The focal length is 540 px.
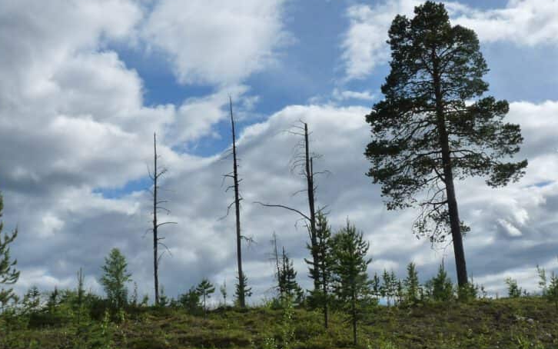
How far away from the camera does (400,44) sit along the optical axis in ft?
99.4

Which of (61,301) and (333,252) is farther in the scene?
(61,301)

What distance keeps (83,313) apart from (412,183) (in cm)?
1957

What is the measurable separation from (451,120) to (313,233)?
9.84 metres

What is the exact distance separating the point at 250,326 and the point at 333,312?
13.4 feet

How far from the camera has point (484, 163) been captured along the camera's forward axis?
28.8 meters

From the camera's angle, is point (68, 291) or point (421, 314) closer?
point (68, 291)

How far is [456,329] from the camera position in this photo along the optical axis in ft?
71.1

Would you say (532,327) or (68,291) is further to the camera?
(532,327)

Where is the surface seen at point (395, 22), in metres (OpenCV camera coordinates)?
(6.74, -8.76, 30.56)

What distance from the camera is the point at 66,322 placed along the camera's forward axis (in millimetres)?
23874

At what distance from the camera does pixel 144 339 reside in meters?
21.2

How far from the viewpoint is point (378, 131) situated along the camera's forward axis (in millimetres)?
30304

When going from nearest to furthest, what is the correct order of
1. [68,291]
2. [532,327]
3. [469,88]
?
[68,291] → [532,327] → [469,88]

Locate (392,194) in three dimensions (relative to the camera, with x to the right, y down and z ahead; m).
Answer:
(6.39, 1.14, 29.82)

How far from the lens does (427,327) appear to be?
72.9 ft

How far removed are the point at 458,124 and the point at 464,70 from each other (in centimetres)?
312

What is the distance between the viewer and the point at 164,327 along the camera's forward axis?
76.6ft

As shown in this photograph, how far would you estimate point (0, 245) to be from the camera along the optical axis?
18.7 meters

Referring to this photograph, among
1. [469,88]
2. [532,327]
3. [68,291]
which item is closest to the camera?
[68,291]

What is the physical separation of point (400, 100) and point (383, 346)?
15.4 meters

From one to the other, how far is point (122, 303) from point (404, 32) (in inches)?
824

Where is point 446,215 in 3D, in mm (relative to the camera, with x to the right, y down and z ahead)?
(9217, 2260, 28977)
